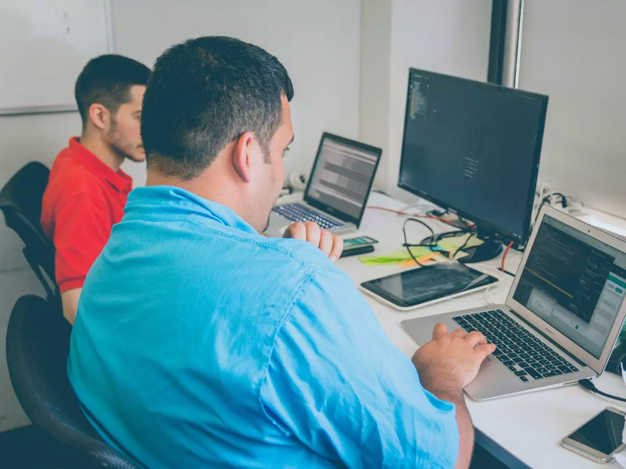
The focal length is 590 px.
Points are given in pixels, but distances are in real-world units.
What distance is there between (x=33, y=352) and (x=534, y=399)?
869 millimetres

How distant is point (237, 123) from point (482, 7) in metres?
1.79

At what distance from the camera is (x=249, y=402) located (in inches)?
28.2

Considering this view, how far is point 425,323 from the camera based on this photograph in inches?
53.9

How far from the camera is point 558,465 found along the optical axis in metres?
0.93

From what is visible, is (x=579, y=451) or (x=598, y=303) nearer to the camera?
(x=579, y=451)

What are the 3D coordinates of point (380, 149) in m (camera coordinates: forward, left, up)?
(1.96, -0.23, 0.28)

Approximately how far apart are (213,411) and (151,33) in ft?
5.75

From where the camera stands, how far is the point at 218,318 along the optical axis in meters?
0.73

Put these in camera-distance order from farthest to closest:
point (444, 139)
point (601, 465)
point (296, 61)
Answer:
point (296, 61) > point (444, 139) > point (601, 465)

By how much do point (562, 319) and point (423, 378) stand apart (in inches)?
13.9

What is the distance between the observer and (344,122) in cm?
261

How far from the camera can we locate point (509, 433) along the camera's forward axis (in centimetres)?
100

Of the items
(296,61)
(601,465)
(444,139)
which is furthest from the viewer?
(296,61)

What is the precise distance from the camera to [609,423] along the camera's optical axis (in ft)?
3.30

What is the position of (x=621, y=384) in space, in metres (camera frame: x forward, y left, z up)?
(1.14, -0.60, -0.29)

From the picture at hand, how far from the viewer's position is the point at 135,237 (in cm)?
86

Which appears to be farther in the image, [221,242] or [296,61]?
[296,61]

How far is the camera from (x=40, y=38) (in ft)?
6.41

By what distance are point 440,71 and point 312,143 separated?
0.61m

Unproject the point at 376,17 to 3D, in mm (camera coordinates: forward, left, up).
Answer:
(2383, -260, 882)

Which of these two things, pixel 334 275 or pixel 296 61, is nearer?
pixel 334 275

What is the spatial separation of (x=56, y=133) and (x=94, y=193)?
0.52 m
